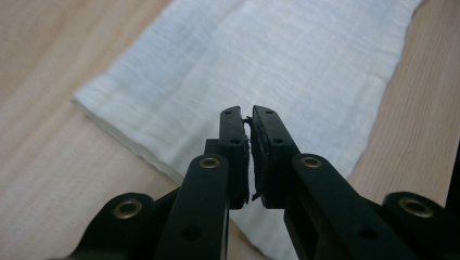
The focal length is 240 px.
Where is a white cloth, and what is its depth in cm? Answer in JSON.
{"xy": [299, 56], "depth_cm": 16.4}
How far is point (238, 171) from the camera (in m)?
0.08
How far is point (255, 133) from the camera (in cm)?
10.3
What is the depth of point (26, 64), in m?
0.13
